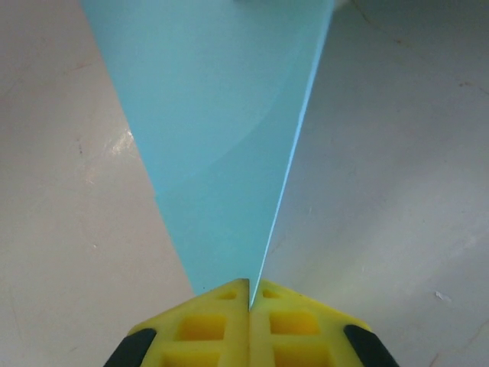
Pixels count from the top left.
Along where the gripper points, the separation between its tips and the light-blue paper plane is 50 mm.
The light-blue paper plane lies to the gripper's left.
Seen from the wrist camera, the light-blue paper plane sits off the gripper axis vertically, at 59 mm up.
